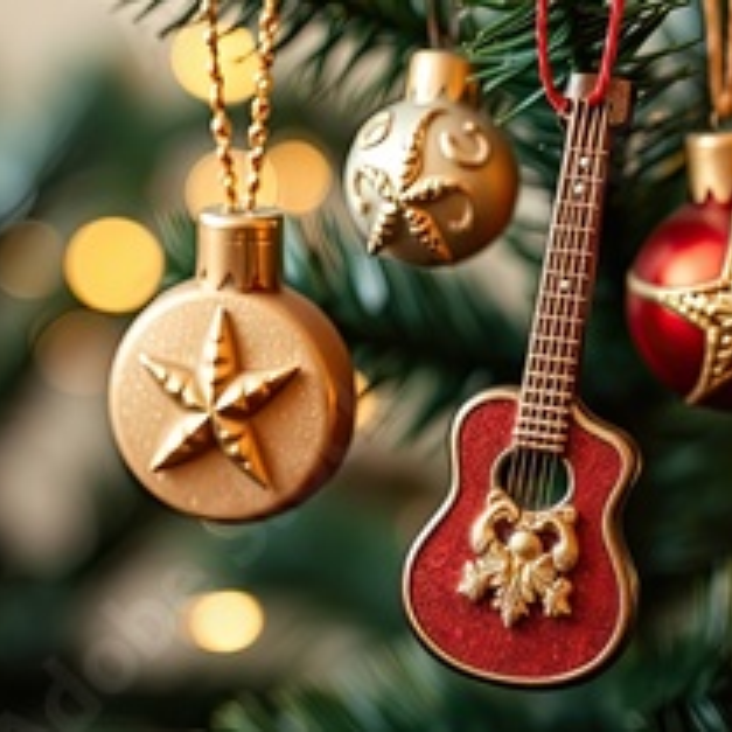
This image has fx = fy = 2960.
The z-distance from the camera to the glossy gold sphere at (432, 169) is 556 mm.
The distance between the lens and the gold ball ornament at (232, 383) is 552 mm.
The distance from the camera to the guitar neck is 528 mm.
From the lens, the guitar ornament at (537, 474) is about 538 mm away.
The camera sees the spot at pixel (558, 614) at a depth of 530 mm.
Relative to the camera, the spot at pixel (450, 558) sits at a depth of 539 mm.
